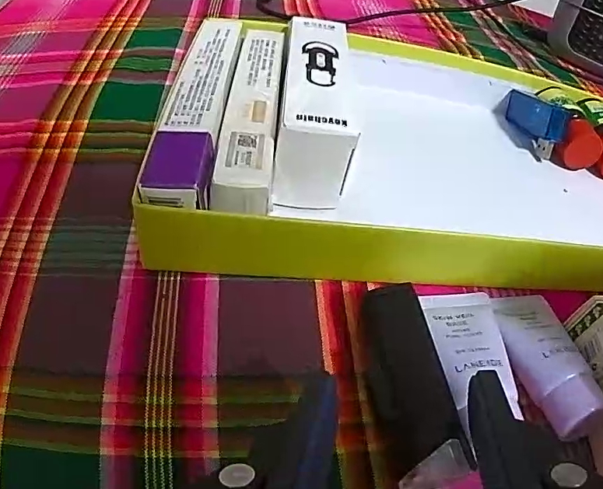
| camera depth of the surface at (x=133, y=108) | 24.1 centimeters. |
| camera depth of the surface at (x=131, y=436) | 13.7 centimeters. |
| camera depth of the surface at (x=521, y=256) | 17.4 centimeters. |
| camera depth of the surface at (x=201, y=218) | 15.5 centimeters. |
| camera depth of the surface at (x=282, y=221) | 15.8 centimeters. |
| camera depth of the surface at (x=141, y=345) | 15.8 centimeters. |
